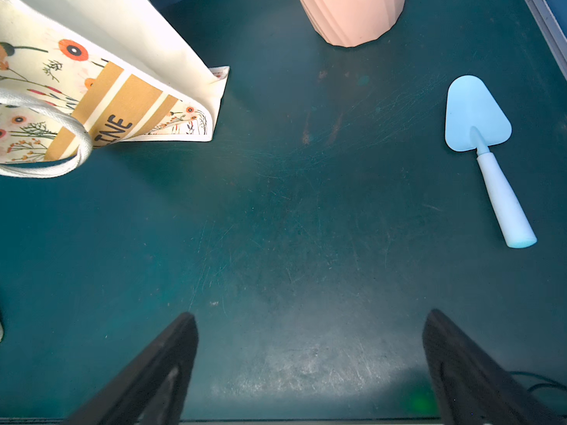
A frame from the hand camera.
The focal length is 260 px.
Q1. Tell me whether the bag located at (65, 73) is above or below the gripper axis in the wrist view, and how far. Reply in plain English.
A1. 5.8 centimetres up.

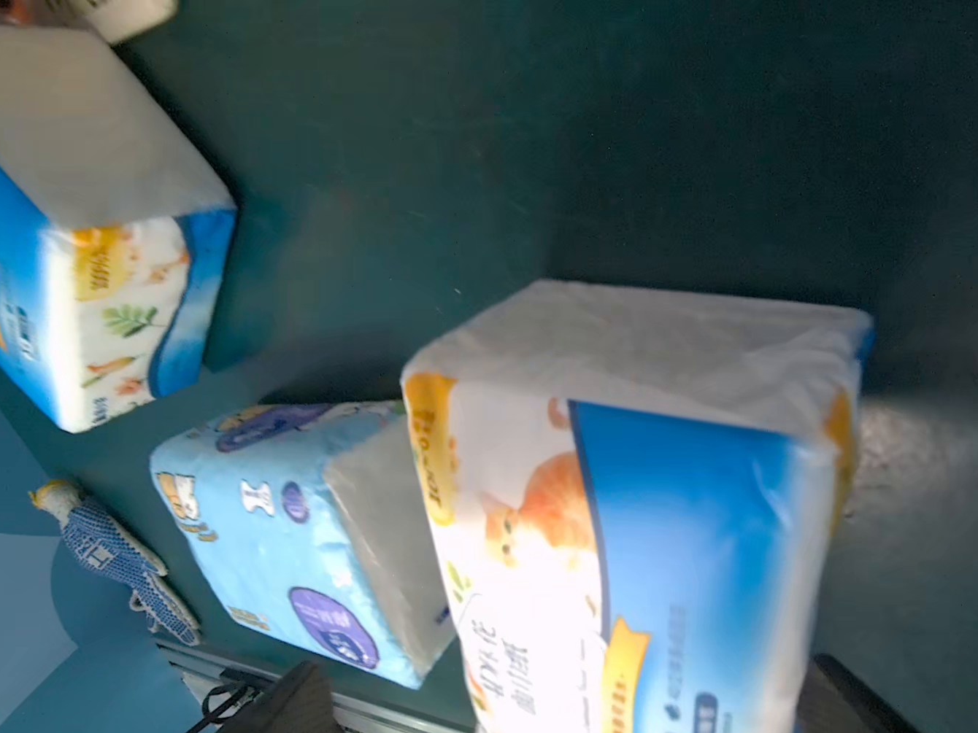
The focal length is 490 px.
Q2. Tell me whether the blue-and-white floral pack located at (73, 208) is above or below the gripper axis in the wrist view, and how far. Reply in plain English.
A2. 7.2 centimetres up.

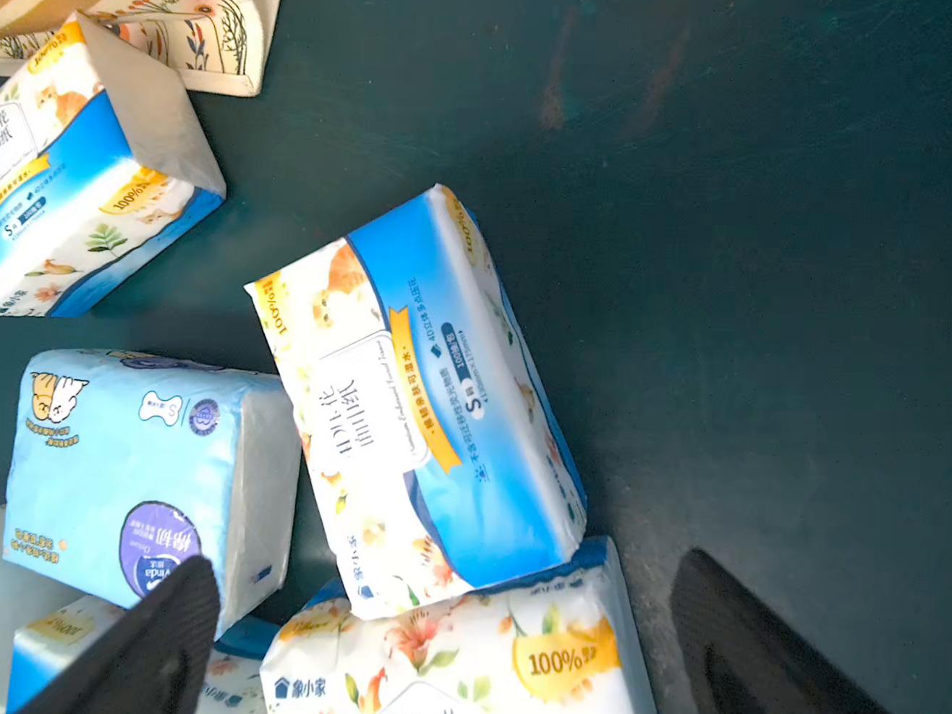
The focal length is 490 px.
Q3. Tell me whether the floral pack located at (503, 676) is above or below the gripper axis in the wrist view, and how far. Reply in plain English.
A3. 7.8 centimetres down.

